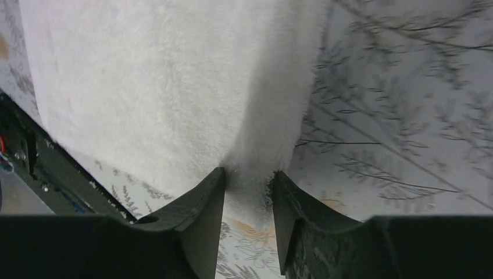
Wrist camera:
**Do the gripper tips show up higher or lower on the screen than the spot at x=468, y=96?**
The gripper tips are lower in the photo.

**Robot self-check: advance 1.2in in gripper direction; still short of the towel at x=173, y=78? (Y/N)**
Y

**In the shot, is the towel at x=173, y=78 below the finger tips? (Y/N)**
N.

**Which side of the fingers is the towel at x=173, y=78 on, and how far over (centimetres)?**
4.9cm left to line up with the towel at x=173, y=78.

